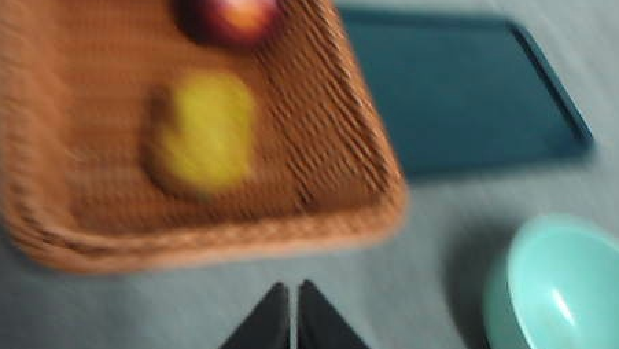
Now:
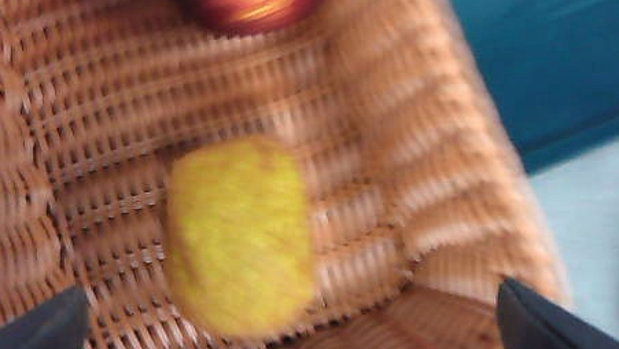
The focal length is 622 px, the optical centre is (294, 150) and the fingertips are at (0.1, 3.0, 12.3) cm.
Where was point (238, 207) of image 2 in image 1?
[219, 95]
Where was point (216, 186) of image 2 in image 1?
[204, 82]
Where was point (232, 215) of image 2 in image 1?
[215, 98]
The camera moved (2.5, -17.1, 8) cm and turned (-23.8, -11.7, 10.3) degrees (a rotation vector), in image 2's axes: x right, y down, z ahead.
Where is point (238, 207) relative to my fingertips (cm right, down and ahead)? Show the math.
Match in image 1: (219, 95)
Lens distortion: small
Without the rotation = (219, 95) rotated by (23.8, 11.7, -10.3) degrees = (311, -186)
Disparity in y = -186 − 207 = -393 px
Pixels from centre = -186 − 150 = -336 px
Depth = (focal length × move down − pixels from centre × move ahead) / disparity = (622 × (-17.1) − (-336) × 8) / (-393) = (-10636.2 − (-2688)) / (-393) = -7948.2 / (-393) = 20.2 cm
Right of the camera = (x − centre x) × depth / focal length = (238 − 294) × 20.2 / 622 = -1.8 cm
Down from the camera = (y − centre y) × depth / focal length = (207 − 150) × 20.2 / 622 = 1.9 cm
From the fingertips = (right, down, depth) − fingertips = (-1.8, 1.9, 20.2) − (0.1, 3.0, 12.3) = (-1.9, -1.1, 7.9) cm
Is that point where the fingertips would close? no
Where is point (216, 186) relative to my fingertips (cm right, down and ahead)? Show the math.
Match in image 1: (204, 82)
Lens distortion: small
Without the rotation = (204, 82) rotated by (23.8, 11.7, -10.3) degrees = (292, -198)
Disparity in y = -198 − 186 = -384 px
Pixels from centre = -198 − 150 = -348 px
Depth = (focal length × move down − pixels from centre × move ahead) / disparity = (622 × (-17.1) − (-348) × 8) / (-384) = (-10636.2 − (-2784)) / (-384) = -7852.2 / (-384) = 20.4 cm
Right of the camera = (x − centre x) × depth / focal length = (216 − 294) × 20.4 / 622 = -2.6 cm
Down from the camera = (y − centre y) × depth / focal length = (186 − 150) × 20.4 / 622 = 1.2 cm
From the fingertips = (right, down, depth) − fingertips = (-2.6, 1.2, 20.4) − (0.1, 3.0, 12.3) = (-2.7, -1.8, 8.1) cm
Is that point where the fingertips would close? no
